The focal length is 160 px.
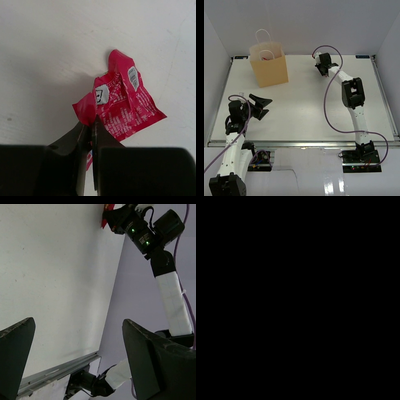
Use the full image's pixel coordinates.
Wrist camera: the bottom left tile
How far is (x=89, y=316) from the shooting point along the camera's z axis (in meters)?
0.626

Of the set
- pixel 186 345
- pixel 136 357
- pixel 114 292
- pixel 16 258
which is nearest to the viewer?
pixel 136 357

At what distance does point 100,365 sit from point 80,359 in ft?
0.992

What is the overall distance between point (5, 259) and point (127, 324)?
0.686ft

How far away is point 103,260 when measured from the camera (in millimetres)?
661

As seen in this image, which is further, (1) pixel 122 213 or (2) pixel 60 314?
(1) pixel 122 213

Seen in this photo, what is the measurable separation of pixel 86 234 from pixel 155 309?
58.1cm

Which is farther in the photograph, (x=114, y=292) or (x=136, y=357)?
(x=114, y=292)

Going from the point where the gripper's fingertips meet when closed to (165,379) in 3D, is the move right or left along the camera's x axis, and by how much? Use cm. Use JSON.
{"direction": "right", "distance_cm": 4.9}

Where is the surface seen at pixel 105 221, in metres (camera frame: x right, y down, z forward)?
(0.024, -0.276, 0.556)

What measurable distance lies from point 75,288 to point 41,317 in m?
0.160

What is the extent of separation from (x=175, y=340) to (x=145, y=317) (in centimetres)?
42.8

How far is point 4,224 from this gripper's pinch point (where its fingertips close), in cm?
18.8

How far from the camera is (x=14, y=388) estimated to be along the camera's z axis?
0.340ft

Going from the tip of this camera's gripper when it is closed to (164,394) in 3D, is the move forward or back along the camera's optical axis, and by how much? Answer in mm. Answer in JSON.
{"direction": "back", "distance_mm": 71}

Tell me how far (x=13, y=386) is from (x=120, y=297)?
0.855m

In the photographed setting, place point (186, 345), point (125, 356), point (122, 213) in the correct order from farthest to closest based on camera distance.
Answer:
point (125, 356), point (122, 213), point (186, 345)

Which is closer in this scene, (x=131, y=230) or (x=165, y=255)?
(x=165, y=255)

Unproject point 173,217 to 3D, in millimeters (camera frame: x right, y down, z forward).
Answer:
(195, -218, 434)

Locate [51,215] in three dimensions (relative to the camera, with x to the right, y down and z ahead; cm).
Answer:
(-9.2, -17.2, 31.2)

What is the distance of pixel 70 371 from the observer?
1.819ft

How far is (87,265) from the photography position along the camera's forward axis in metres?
0.517

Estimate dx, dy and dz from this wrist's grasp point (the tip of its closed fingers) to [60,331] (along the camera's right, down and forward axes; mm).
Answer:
(-85, 62, 286)

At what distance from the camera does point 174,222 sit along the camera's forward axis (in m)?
0.435

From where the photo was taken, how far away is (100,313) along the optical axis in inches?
29.82

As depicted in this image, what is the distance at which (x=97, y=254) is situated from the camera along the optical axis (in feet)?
1.915

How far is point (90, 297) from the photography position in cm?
60.5
